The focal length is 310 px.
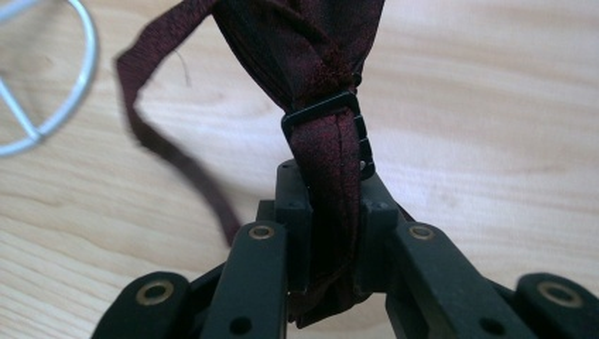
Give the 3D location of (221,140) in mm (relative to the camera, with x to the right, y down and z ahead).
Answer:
(-50, -18, 197)

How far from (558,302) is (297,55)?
7.2 cm

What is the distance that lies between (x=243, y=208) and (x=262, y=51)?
125mm

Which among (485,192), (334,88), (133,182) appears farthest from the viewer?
(133,182)

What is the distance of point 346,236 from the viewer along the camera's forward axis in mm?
81

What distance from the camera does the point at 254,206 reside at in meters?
0.188

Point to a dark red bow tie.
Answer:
(311, 64)

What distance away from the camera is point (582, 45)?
0.186 m

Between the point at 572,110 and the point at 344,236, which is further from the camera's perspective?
the point at 572,110

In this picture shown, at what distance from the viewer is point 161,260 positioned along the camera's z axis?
0.615 feet

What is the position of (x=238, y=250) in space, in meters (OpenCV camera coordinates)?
(-0.013, 0.017, 0.066)

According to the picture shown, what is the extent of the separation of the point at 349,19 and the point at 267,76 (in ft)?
0.084

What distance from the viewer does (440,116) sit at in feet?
0.614

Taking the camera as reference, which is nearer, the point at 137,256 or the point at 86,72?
the point at 137,256

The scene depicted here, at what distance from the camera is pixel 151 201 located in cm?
19.5

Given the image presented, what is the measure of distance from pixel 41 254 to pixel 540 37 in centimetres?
34.3

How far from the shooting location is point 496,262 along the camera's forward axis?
16.9cm

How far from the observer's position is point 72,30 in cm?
22.3
